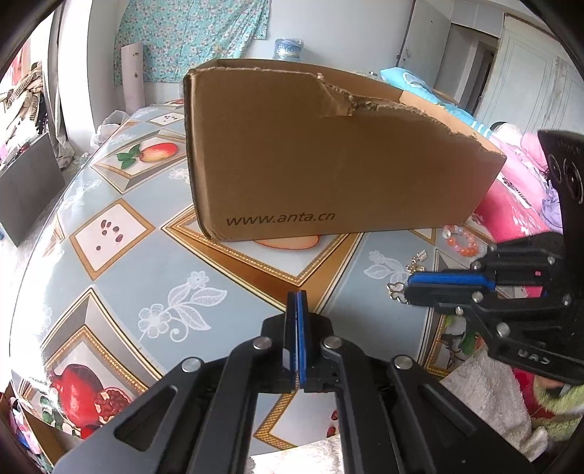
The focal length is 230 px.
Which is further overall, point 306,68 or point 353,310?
point 306,68

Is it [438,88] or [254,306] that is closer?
[254,306]

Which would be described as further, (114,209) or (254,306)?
(114,209)

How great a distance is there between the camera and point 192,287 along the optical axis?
0.13 m

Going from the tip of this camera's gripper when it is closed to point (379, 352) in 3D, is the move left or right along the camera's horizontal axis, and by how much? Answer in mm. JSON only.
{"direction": "right", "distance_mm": 55}

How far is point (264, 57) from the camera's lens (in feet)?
4.98

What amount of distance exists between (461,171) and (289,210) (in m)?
0.16

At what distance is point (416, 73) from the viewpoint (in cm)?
184.3

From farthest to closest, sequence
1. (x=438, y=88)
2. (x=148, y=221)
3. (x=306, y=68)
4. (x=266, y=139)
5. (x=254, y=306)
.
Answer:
1. (x=438, y=88)
2. (x=306, y=68)
3. (x=148, y=221)
4. (x=254, y=306)
5. (x=266, y=139)

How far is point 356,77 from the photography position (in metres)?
0.26

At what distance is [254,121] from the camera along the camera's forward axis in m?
0.10

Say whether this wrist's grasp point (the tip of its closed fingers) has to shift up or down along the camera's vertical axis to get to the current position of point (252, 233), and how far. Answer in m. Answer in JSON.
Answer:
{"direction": "up", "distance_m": 0.044}

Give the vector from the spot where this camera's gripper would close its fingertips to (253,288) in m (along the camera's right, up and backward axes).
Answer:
(-0.025, 0.007, -0.010)

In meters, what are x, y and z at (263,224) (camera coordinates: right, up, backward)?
(-0.020, 0.015, -0.154)

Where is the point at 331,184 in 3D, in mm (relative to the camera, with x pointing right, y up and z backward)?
(25, 40, -139)

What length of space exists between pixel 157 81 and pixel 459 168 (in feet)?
7.37

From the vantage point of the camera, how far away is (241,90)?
0.08m

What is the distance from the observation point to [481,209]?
31.0cm

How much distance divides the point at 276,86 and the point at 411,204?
0.487 feet

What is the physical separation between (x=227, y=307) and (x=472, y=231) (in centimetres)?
30.6

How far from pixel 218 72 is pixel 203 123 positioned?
2.7 cm

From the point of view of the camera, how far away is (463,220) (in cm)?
22.4

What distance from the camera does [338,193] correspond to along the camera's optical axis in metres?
0.15

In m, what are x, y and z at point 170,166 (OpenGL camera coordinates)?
(-0.139, 0.090, -0.217)

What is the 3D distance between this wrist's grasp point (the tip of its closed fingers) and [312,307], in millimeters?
15

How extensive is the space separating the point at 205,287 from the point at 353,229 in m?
0.12

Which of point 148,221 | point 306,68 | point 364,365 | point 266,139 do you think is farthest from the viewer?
point 306,68
